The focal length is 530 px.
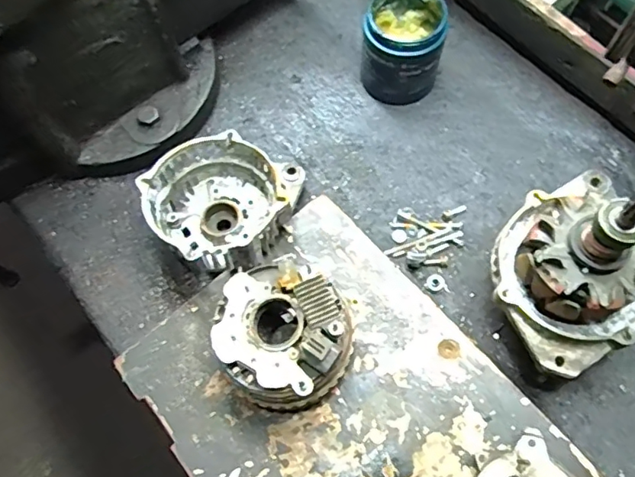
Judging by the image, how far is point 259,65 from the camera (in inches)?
26.81

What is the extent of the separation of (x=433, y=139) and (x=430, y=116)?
0.111ft

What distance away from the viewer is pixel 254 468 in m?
0.481

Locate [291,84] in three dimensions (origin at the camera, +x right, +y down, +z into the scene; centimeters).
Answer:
(-3.2, -19.3, 67.2)

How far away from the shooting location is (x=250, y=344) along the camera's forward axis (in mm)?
431

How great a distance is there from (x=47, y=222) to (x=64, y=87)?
0.158 m

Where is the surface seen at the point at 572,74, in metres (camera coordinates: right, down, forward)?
(0.298, -0.191, 0.621)

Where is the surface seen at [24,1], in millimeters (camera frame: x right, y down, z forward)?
(-234, -189, 430)

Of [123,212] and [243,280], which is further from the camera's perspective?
[123,212]

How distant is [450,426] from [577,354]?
0.127 metres

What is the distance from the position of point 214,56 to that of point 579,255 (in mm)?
473

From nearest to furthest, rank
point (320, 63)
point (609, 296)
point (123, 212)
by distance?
1. point (609, 296)
2. point (123, 212)
3. point (320, 63)

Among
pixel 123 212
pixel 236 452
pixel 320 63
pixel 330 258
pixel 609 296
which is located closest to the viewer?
pixel 609 296

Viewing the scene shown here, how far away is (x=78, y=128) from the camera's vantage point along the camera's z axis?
0.589 metres

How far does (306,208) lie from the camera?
57.1cm

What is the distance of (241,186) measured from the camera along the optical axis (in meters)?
0.592

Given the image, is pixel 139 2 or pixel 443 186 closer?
pixel 139 2

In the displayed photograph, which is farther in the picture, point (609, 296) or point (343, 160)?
point (343, 160)

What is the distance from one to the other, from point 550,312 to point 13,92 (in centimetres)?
50.6

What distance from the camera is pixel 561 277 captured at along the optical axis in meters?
0.413

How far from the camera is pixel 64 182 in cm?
61.5

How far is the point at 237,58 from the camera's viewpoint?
685 millimetres

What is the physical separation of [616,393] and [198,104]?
0.534m
